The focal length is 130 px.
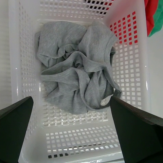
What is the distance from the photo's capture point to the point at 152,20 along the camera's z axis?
372 millimetres

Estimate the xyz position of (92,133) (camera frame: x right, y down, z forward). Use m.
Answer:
(0.025, 0.124, 0.318)

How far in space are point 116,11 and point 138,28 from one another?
0.075 metres

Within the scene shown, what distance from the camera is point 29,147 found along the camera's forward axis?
9.30 inches

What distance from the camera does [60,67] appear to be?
0.296 metres

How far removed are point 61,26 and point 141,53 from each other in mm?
181

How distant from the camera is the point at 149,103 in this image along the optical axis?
285 millimetres

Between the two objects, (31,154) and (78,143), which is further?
(78,143)

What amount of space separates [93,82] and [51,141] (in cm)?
15.8

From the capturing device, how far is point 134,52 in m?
0.301

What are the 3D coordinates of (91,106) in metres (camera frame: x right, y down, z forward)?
(0.021, 0.056, 0.297)

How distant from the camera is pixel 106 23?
364 millimetres

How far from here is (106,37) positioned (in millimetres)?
299

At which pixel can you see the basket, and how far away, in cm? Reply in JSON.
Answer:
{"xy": [132, 68], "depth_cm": 30.6}

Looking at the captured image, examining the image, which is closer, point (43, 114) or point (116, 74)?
point (43, 114)

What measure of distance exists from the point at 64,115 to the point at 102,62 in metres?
0.159

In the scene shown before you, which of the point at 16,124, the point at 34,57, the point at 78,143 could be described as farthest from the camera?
the point at 34,57

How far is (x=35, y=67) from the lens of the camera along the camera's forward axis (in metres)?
0.308
